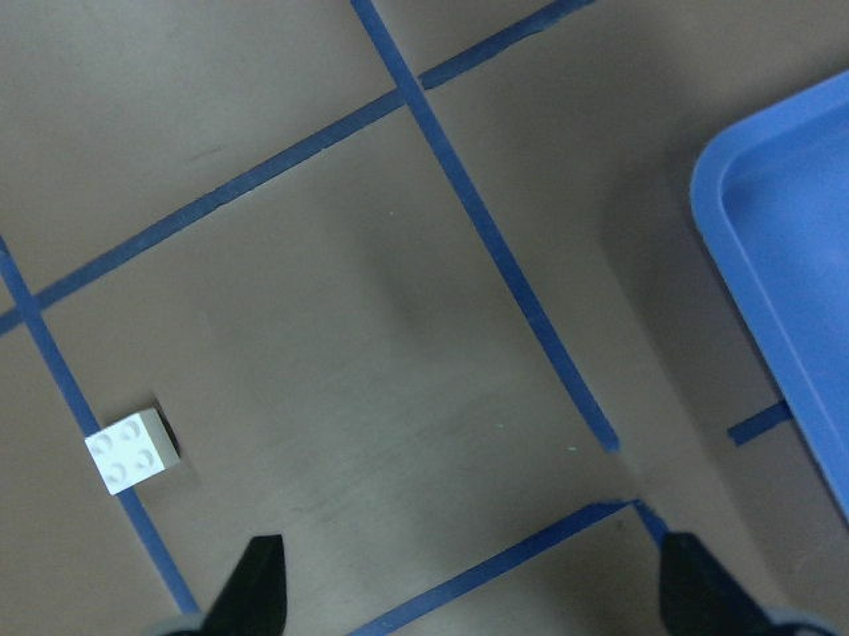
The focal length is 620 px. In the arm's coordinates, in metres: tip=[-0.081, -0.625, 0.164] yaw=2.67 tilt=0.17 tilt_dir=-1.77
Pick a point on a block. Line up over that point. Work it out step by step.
Block: pixel (134, 449)
Going straight down, the gripper lands at: (468, 443)
Offset right in the picture ≈ -0.174 m
Offset up in the picture ≈ 0.001 m
Picture right, in the arm's axes = (cos(yaw), sin(yaw)) = (cos(2.67), sin(2.67)) = (-0.891, 0.454)
Picture up, in the arm's axes = (-sin(yaw), cos(yaw)) = (-0.454, -0.891)
Move = offset right × picture right + offset up × picture up = -0.174 × (-0.891, 0.454) + 0.001 × (-0.454, -0.891) = (0.155, -0.080) m
Goal = tip + move = (-0.081, -0.625) + (0.155, -0.080) = (0.074, -0.705) m
Length of the move = √(0.155² + (-0.080)²) = 0.174 m
Lined up already (within 0.02 m)? 0.174 ≥ 0.02, so no
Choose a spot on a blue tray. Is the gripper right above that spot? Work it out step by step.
Blue tray: pixel (771, 179)
Going straight down, the gripper lands at: (468, 443)
Offset right in the picture ≈ 0.159 m
Offset up in the picture ≈ 0.135 m
Picture right, in the arm's axes = (cos(yaw), sin(yaw)) = (cos(2.67), sin(2.67)) = (-0.891, 0.454)
Picture up, in the arm's axes = (-sin(yaw), cos(yaw)) = (-0.454, -0.891)
Move = offset right × picture right + offset up × picture up = 0.159 × (-0.891, 0.454) + 0.135 × (-0.454, -0.891) = (-0.203, -0.048) m
Goal = tip + move = (-0.081, -0.625) + (-0.203, -0.048) = (-0.284, -0.673) m
Length of the move = √((-0.203)² + (-0.048)²) = 0.209 m
Lined up (within 0.02 m)? 0.209 ≥ 0.02, so no
